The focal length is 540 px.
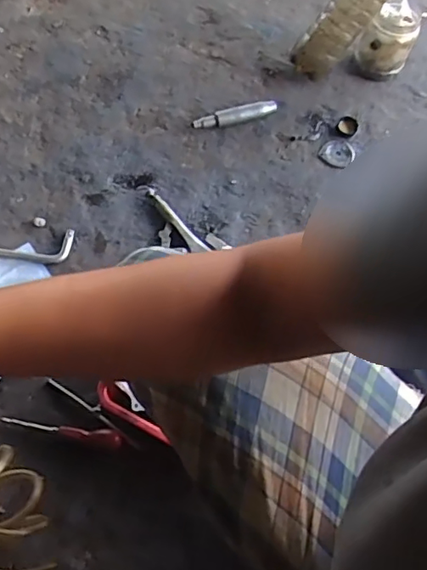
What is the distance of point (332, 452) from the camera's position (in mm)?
459

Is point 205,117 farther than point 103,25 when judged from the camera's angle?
No

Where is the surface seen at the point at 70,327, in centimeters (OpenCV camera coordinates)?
(-9.6, 2.8, 36.8)

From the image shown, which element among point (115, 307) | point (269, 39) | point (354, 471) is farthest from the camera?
point (269, 39)

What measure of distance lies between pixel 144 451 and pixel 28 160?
57.7 centimetres

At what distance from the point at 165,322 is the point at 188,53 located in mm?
939

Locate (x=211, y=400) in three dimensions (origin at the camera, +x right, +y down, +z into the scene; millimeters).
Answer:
(-2, 99, 478)

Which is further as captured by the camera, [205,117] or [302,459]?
[205,117]

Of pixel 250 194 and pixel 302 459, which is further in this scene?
pixel 250 194

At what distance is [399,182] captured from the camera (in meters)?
1.030

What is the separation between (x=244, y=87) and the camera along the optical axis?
1.105 m

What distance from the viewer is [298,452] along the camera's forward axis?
45.8cm

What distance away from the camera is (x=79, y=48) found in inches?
44.72

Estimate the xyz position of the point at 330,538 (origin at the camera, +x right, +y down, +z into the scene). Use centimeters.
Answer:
(9.0, 19.3, 43.1)

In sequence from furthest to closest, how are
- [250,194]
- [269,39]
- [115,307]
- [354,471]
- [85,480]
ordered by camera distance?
[269,39]
[250,194]
[85,480]
[354,471]
[115,307]

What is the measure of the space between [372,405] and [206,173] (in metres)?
0.641

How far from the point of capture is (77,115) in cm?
106.4

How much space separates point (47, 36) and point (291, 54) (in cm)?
53.0

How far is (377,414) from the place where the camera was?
479 millimetres

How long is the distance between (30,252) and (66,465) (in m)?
0.354

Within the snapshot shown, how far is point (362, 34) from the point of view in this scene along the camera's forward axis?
3.476 feet

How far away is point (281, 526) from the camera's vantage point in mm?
439

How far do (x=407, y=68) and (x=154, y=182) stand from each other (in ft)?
2.005
